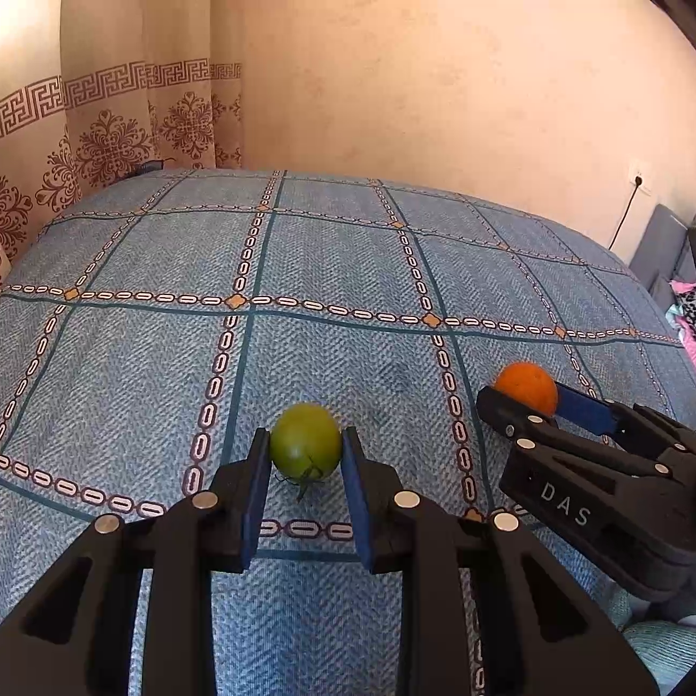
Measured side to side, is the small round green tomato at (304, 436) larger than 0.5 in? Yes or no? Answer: Yes
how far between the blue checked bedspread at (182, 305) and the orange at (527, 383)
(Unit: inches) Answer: 8.1 in
